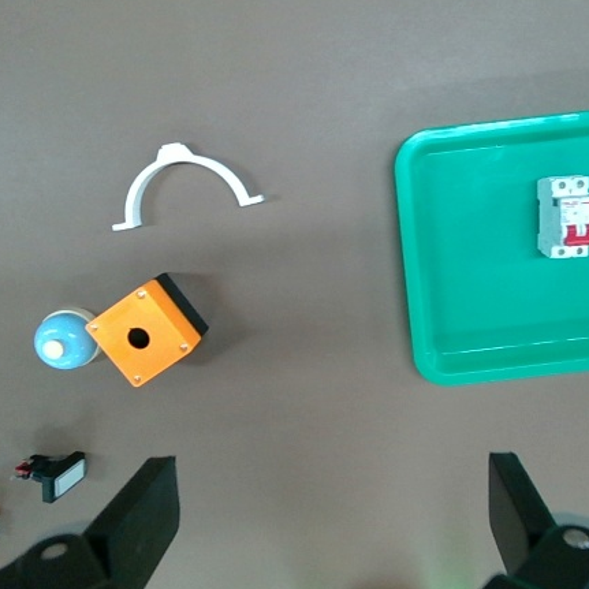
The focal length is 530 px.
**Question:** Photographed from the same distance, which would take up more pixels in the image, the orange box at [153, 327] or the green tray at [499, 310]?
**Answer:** the green tray

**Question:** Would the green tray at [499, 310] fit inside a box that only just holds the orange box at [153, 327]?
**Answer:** no

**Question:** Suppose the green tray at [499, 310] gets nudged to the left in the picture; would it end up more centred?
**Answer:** yes

